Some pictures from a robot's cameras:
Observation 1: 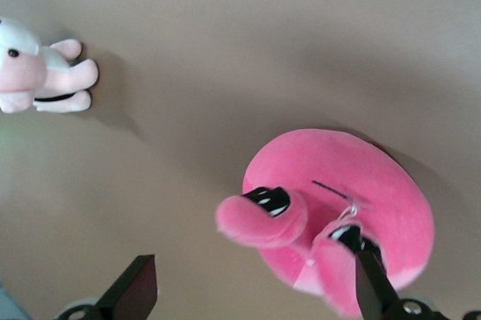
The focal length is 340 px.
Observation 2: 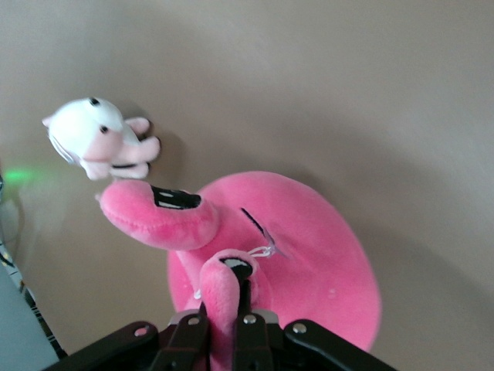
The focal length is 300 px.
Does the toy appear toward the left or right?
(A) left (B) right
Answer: A
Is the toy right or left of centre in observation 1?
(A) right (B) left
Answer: A
